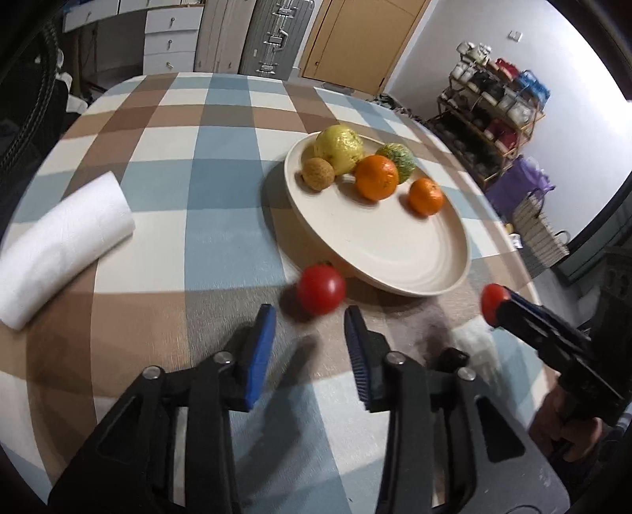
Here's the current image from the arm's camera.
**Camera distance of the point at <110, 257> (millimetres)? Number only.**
122

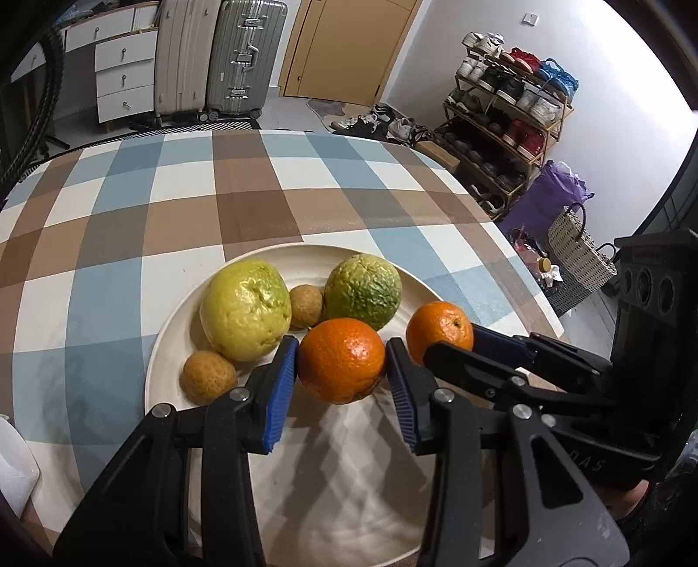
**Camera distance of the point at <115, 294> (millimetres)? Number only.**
134

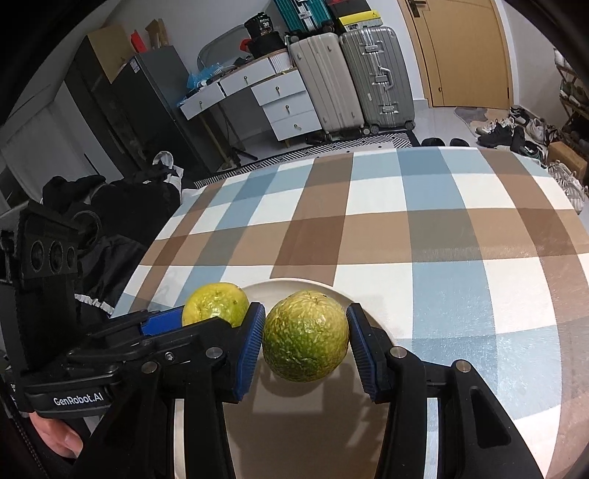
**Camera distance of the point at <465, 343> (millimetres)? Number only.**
115

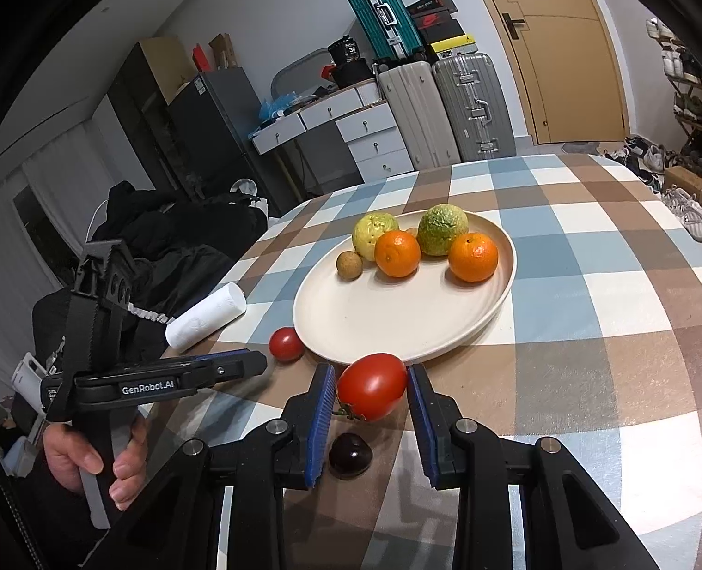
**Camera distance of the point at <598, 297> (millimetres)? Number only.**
148

